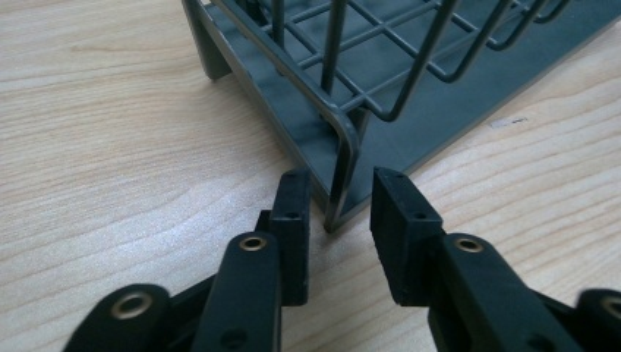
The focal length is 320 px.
nearer the camera? the point at column 166, row 184 or the point at column 243, row 245 -> The point at column 243, row 245
farther from camera: the point at column 62, row 107 or the point at column 377, row 319? -> The point at column 62, row 107
What's the length of the vector from the point at column 243, row 245 to the point at column 393, row 150? Roughly is fine. -> 0.07 meters
